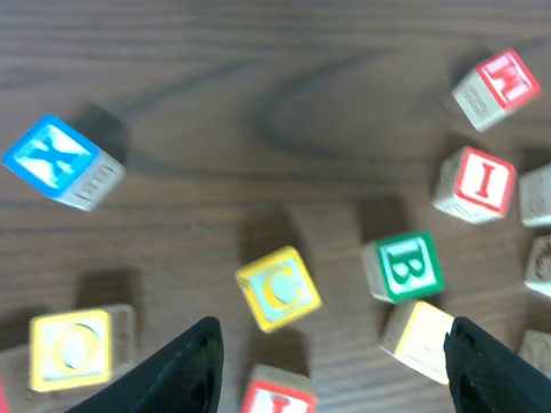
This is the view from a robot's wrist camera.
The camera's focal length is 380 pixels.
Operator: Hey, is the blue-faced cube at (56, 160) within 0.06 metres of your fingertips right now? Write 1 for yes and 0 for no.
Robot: 0
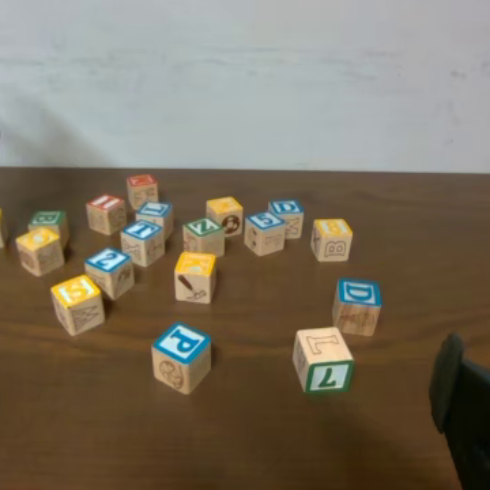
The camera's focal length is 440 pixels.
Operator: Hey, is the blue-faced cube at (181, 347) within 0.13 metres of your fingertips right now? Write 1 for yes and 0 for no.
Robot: 0
